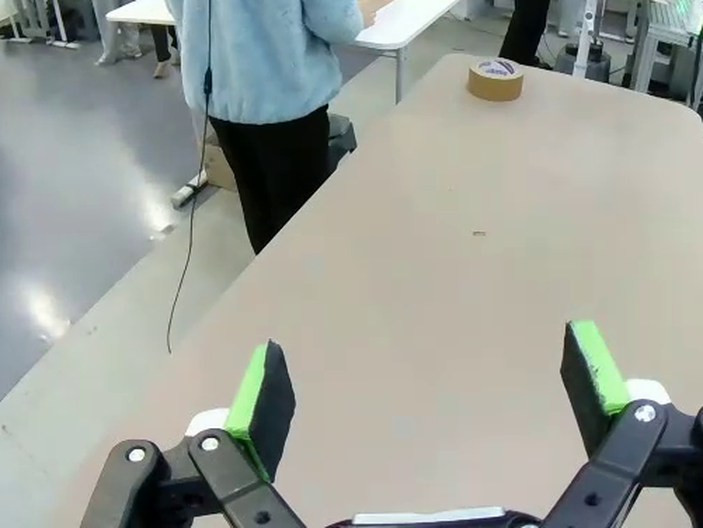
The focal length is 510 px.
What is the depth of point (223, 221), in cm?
200.7
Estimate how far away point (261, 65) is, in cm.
88.2
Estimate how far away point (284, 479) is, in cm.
40.0
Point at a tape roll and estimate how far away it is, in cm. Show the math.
Location: (496, 79)
Endpoints: (469, 80), (522, 80)
Apparent size = 522 - 469 = 53 px
Actual size ≈ 10.3 cm
Depth = focal length × actual size / apparent size = 510 × 10.3 / 53 = 99.1 cm
